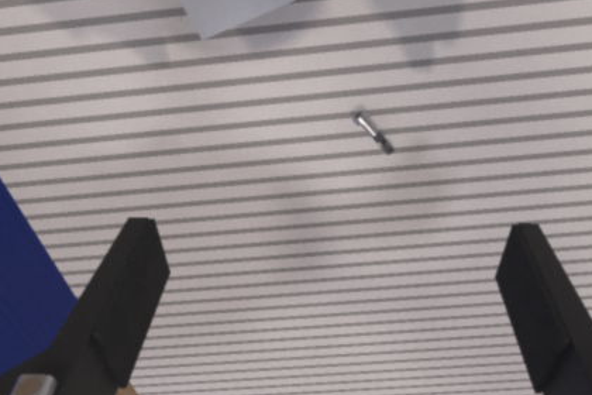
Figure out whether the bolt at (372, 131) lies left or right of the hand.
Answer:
right
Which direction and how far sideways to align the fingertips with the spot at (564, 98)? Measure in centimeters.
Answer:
right 10.9
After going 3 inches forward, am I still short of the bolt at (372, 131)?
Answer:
Yes.
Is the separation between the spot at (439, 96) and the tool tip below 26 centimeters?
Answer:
Yes.
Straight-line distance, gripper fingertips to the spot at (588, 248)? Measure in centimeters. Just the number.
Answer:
20.1
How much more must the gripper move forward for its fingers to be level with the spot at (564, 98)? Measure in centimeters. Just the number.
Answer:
9.7
